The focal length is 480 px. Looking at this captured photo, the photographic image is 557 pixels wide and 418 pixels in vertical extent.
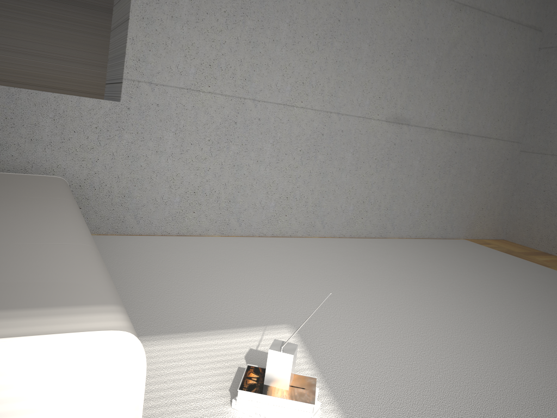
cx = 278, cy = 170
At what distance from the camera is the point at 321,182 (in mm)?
4515

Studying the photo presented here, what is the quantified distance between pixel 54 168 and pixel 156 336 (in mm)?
1837

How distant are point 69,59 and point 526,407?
277 inches

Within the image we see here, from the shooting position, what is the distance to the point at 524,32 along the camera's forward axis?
217 inches

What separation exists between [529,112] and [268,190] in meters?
3.49

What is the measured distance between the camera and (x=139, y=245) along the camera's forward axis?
3.50m

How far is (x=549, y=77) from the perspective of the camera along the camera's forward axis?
18.1ft

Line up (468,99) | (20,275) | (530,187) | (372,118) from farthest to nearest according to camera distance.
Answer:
(530,187) → (468,99) → (372,118) → (20,275)

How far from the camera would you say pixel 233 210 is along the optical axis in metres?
4.14

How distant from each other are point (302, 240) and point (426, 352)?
81.5 inches

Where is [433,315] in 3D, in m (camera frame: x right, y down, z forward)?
(0.93, 0.87, 2.89)

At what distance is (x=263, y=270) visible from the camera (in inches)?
131

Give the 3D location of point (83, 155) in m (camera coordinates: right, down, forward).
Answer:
(-1.43, -0.11, 3.52)

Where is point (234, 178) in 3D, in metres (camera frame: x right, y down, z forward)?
(-0.37, 0.07, 4.10)

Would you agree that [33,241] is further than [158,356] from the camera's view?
No

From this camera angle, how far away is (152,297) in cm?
258

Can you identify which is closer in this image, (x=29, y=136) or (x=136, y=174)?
(x=29, y=136)

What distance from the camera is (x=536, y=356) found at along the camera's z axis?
2.50 metres

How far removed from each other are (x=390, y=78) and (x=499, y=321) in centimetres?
256

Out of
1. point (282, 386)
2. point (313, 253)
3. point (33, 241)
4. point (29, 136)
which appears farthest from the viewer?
point (313, 253)

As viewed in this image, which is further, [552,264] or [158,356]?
[552,264]

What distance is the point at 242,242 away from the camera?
400cm

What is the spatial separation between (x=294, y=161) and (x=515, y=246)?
117 inches
